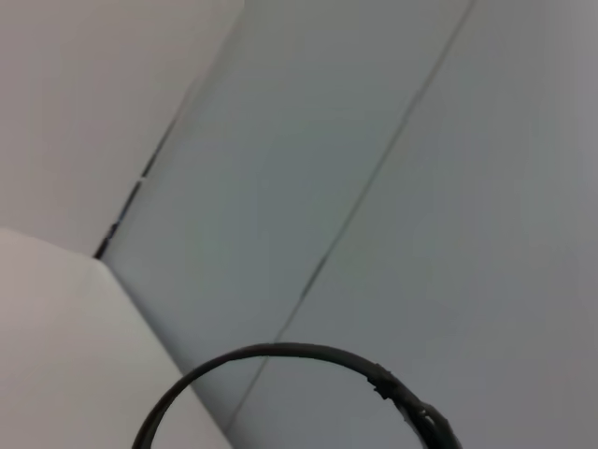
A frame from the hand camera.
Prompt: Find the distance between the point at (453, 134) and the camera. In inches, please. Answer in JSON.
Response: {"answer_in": 19.9}

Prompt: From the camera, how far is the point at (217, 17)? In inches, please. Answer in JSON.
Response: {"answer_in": 31.6}

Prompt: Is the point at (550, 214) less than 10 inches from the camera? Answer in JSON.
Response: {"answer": false}

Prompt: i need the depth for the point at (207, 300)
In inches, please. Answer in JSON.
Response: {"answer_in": 26.1}

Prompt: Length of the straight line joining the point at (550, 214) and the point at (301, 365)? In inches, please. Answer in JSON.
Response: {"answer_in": 10.2}

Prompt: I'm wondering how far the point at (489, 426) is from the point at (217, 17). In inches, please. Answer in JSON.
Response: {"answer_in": 25.4}

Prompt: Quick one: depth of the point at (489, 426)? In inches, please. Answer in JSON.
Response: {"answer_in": 15.6}

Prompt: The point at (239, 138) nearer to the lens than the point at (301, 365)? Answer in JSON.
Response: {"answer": false}

